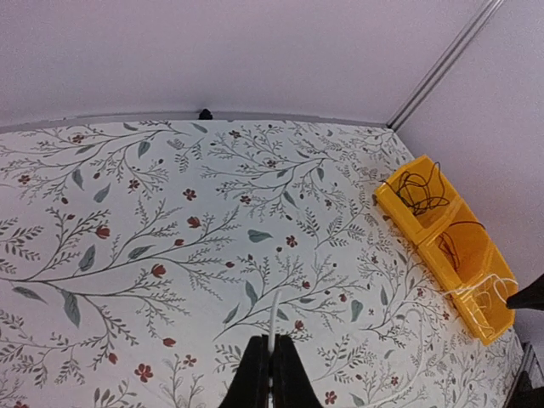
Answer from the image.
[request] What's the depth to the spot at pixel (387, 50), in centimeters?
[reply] 51.5 centimeters
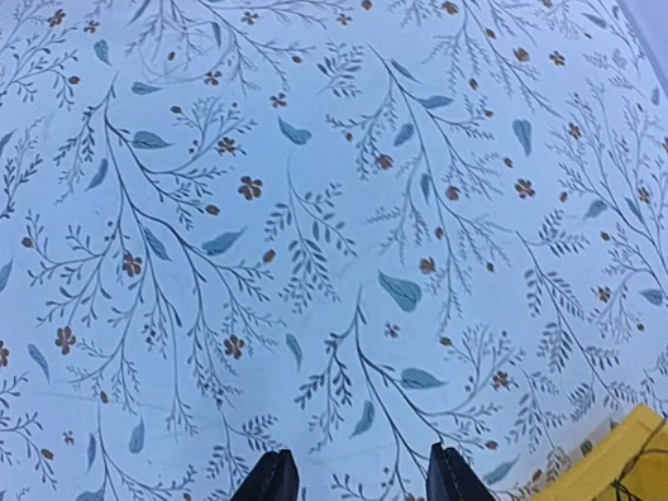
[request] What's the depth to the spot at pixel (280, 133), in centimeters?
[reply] 29.2 centimeters
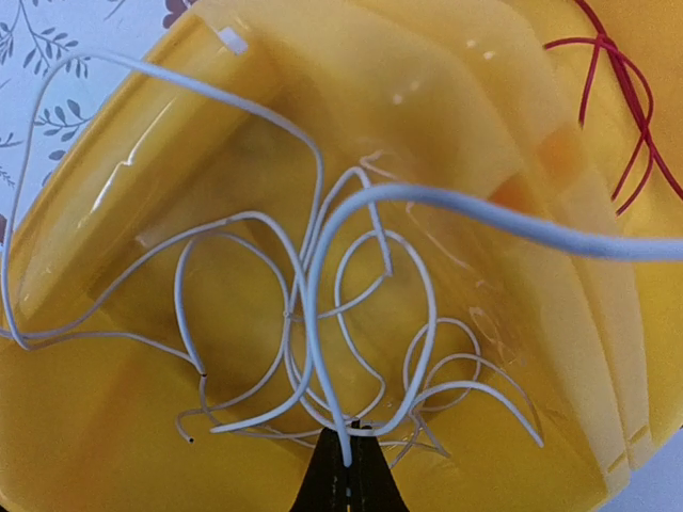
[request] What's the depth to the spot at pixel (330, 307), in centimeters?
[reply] 12.2 centimeters
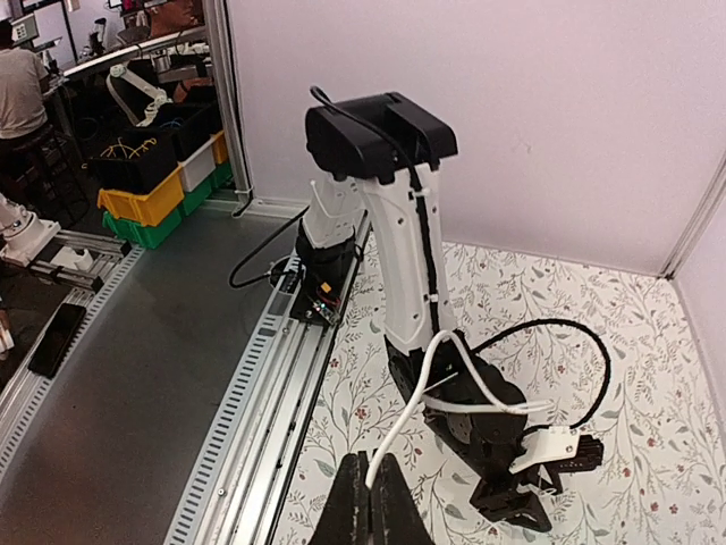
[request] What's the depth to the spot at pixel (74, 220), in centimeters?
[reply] 221.2 centimeters
